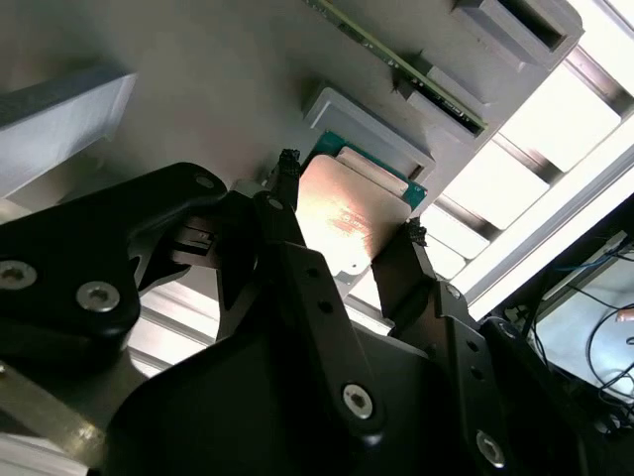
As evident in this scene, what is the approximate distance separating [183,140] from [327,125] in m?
0.066

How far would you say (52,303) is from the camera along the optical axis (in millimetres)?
59

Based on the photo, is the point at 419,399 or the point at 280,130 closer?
the point at 419,399

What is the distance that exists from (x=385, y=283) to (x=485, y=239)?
95 mm

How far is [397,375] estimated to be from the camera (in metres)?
0.080

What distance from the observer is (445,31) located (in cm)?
15.1

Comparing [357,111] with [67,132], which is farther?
[357,111]

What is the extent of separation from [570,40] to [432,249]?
0.113 metres

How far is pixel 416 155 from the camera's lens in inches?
6.50

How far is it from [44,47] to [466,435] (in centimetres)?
19.8

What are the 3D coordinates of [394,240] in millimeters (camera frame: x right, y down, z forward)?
(30, 2, 149)

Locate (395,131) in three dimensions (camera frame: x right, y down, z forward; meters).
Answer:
(0.034, -0.044, 0.166)

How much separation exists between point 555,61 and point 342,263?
0.337 ft

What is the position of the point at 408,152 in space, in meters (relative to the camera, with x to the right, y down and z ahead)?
(0.039, -0.035, 0.165)

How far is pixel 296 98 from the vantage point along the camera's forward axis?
16.6 centimetres

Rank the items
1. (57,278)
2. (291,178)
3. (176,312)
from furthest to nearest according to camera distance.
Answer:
1. (176,312)
2. (291,178)
3. (57,278)

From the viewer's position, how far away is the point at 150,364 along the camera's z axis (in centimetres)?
26.9

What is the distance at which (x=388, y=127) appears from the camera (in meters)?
0.162

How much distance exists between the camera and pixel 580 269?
0.969m

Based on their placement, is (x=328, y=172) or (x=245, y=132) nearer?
(x=328, y=172)

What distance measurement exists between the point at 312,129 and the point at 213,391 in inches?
5.20

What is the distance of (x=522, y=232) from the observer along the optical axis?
20.7 centimetres

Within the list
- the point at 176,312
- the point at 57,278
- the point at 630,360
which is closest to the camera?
the point at 57,278
